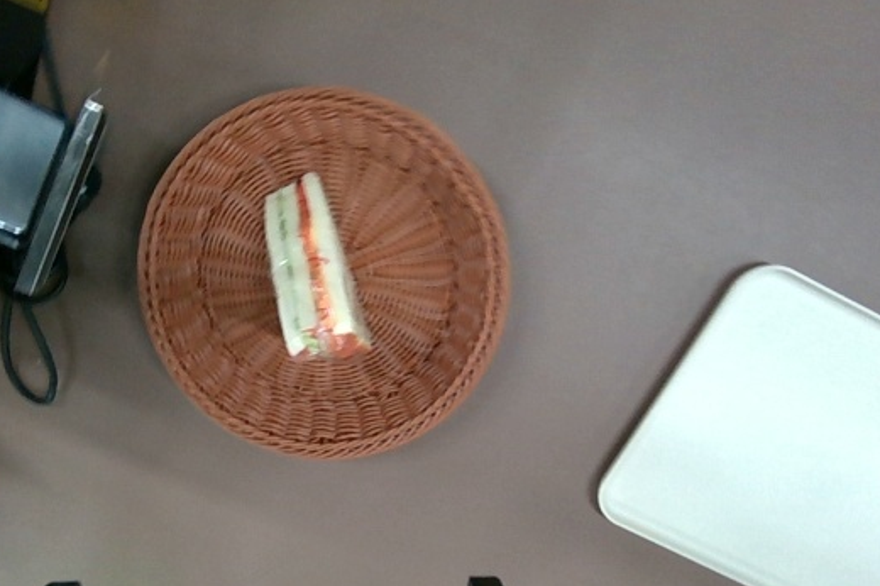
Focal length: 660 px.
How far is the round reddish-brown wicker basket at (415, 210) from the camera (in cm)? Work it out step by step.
Physical size ≈ 29.1 cm
Opposite edges: (324, 88), (324, 458)
Size in the image = 458 − 88 = 370 px
Distance from the camera = focal length × physical size / size in the image = 660 × 29.1 / 370 = 51.9 cm
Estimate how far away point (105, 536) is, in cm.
66.8
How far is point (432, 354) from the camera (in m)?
0.566
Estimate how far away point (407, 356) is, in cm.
57.1
